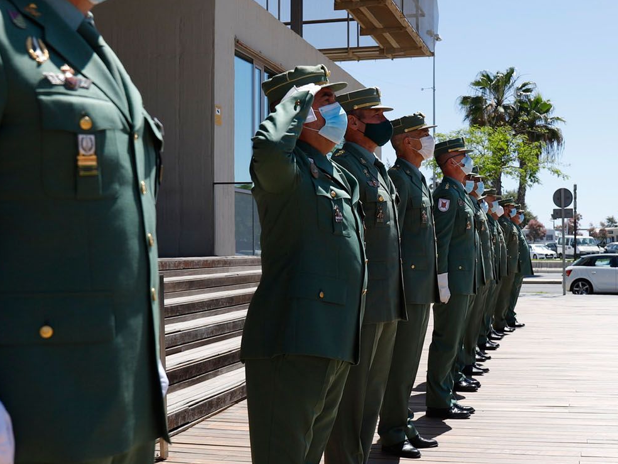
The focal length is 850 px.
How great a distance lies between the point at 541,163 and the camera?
102 feet

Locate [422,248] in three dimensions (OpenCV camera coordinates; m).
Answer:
(0.77, 0.11, 5.67)

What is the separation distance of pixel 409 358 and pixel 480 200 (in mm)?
4499

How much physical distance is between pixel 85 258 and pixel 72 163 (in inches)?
7.3

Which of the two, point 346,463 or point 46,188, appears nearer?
point 46,188

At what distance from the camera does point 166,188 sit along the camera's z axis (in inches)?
489

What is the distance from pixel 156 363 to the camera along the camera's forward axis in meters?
1.92

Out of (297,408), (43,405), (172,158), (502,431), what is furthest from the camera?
(172,158)

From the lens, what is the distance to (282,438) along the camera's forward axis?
3225 mm

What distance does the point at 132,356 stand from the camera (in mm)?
1823

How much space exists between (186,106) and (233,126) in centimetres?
86

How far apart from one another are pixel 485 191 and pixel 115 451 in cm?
939

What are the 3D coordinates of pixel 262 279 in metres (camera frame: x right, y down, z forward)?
(-0.18, 0.19, 3.45)

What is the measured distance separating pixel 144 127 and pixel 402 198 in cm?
375

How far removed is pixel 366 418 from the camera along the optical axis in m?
4.39

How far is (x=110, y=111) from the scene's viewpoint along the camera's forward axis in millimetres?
1829

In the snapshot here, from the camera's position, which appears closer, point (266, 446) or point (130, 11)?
point (266, 446)

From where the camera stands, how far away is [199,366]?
6.96 m

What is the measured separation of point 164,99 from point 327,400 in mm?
9446

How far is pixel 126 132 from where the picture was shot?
6.15ft

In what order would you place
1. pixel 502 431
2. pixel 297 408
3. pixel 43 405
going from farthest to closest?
pixel 502 431
pixel 297 408
pixel 43 405

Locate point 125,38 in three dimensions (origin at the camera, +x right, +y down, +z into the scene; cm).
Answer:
(-258, -275, 1250)

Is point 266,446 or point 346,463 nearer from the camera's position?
point 266,446
